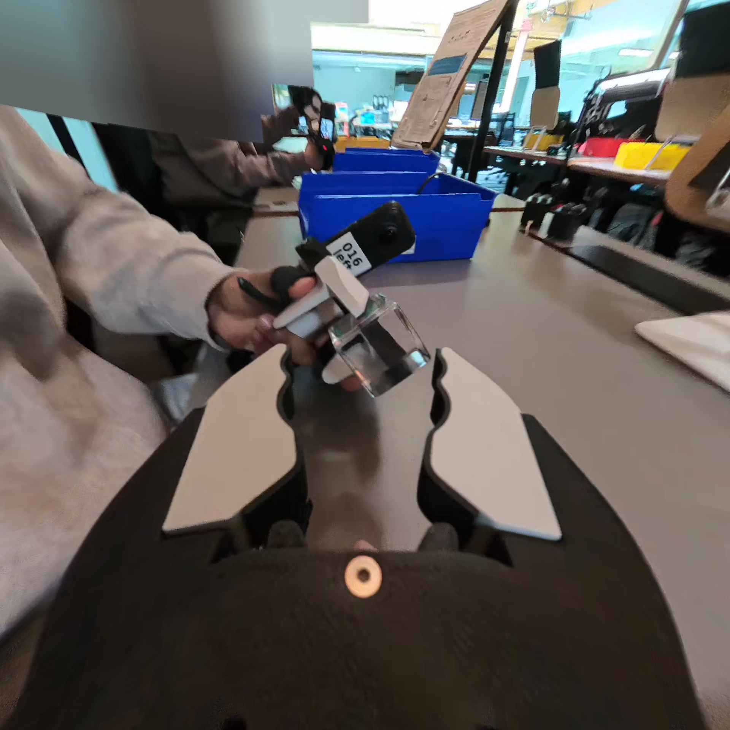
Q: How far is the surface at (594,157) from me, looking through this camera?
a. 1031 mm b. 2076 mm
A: b
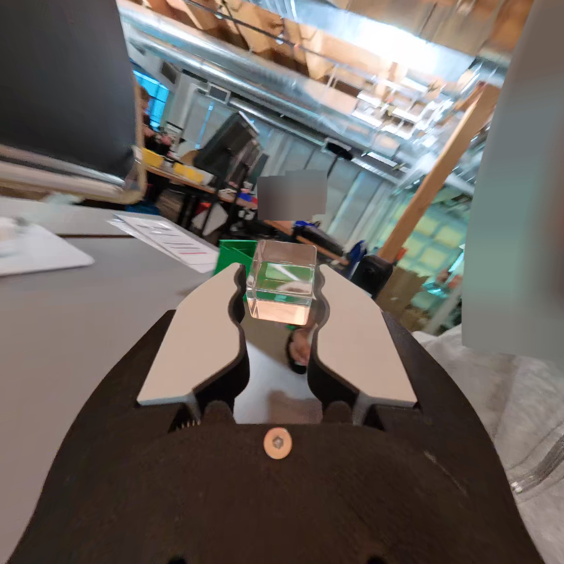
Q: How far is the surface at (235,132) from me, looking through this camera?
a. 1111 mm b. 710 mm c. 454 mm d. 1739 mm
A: a
